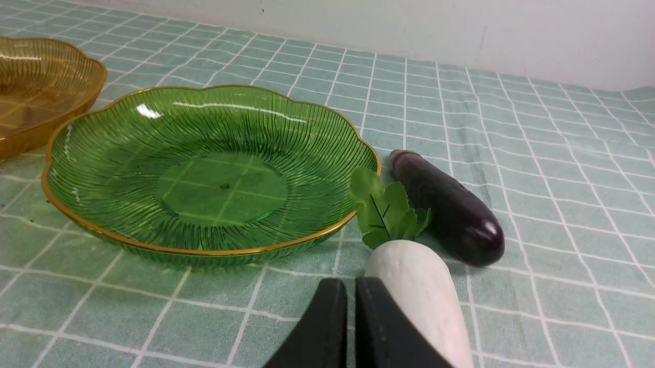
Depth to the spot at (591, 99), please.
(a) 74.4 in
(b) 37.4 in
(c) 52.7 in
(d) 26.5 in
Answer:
d
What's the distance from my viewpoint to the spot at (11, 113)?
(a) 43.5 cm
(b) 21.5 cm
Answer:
a
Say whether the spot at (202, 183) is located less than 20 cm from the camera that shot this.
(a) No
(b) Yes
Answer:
a
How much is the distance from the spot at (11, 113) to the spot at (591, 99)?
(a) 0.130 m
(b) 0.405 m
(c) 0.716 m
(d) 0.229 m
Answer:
c
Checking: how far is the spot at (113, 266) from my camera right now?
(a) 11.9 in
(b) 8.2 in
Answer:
a
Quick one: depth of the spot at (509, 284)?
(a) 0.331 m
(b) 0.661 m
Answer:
a
